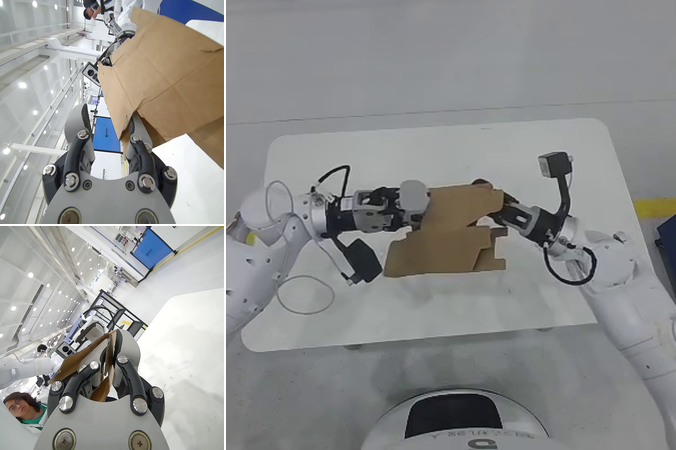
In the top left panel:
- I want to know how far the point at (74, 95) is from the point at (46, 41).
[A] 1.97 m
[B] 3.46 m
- B
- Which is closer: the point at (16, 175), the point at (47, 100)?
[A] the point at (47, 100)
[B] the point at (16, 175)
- B
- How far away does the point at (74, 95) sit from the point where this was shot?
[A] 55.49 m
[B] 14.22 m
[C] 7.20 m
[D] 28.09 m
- C
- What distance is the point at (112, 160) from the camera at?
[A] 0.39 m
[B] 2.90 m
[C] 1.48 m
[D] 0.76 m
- B
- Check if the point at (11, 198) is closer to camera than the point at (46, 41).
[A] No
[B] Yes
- B
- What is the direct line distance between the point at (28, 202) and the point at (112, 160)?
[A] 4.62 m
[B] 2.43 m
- A
